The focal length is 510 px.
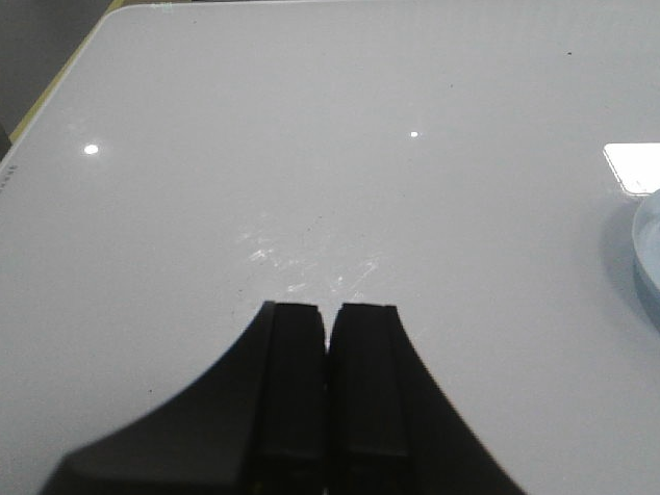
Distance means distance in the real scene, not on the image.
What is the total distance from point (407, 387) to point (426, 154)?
43.2cm

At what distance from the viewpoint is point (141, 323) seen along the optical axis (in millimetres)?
384

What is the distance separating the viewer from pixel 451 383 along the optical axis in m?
0.341

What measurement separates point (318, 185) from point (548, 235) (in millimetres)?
203

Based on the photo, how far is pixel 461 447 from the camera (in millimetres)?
74

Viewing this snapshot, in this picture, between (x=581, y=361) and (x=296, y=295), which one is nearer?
(x=581, y=361)

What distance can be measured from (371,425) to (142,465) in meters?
0.032

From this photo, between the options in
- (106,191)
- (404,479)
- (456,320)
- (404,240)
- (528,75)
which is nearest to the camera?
(404,479)

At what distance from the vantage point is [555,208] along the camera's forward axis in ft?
1.439

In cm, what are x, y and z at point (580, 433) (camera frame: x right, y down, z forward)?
(15.1, 11.2, 31.6)

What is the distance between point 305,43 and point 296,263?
1.209ft

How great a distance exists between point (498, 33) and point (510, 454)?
0.528 meters

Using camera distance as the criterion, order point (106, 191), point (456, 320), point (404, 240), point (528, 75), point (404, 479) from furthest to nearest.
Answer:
1. point (528, 75)
2. point (106, 191)
3. point (404, 240)
4. point (456, 320)
5. point (404, 479)

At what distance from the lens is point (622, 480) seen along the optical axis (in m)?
0.297

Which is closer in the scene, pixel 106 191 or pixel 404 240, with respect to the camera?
pixel 404 240

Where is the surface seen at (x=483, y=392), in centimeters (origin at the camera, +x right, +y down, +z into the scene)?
(9.9, 9.4, 33.6)

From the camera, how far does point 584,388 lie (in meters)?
0.334

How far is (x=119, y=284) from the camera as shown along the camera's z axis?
410mm

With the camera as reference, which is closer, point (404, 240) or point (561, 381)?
point (561, 381)

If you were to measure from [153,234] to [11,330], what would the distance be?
12.5 centimetres

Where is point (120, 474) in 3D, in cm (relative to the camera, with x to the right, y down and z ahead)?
(-2.4, 2.6, 6.1)

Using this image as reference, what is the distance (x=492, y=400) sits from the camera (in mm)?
332

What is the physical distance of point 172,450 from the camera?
0.217 ft
